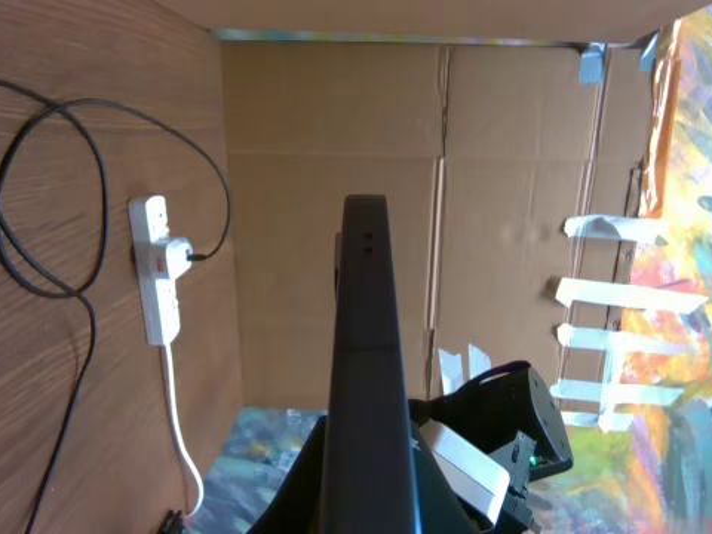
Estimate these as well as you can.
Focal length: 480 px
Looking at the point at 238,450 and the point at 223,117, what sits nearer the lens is the point at 223,117.
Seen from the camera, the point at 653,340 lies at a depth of 107.3cm.
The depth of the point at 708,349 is 107.3cm.
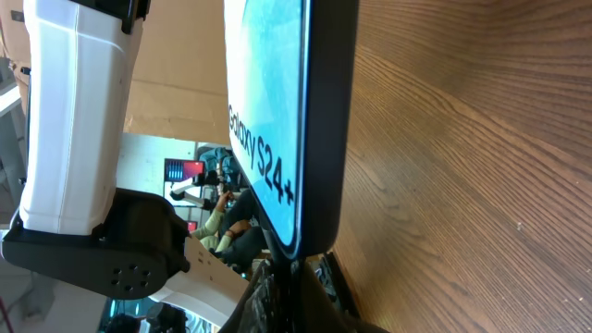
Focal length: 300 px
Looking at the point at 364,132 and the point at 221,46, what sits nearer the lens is the point at 364,132.
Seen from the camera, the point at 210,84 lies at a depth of 78.4cm.
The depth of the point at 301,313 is 6.2cm.
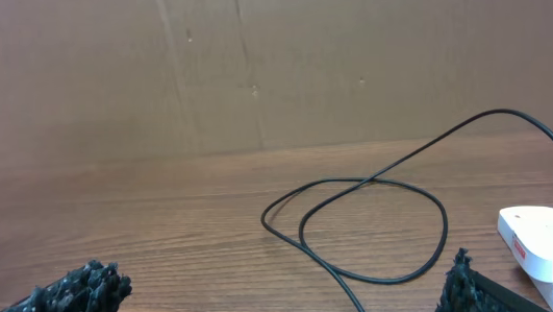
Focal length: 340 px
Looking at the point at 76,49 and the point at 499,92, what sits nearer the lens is the point at 499,92.
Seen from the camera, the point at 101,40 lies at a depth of 63.7cm.
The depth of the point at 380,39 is 54.4cm.
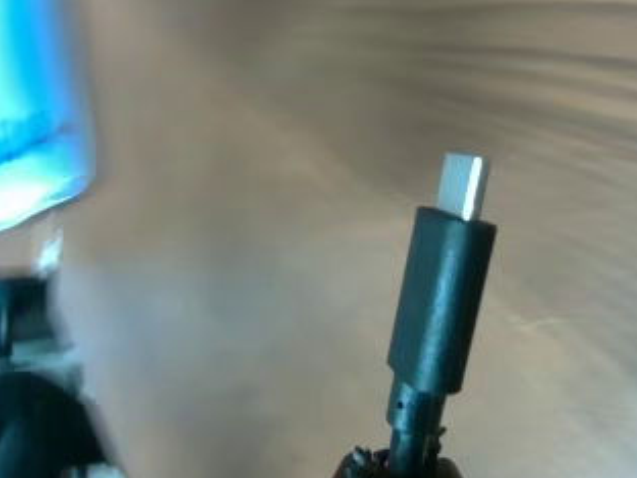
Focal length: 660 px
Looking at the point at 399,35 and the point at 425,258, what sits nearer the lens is the point at 425,258.
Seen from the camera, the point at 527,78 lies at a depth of 20.6cm.
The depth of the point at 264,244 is 37.4cm.
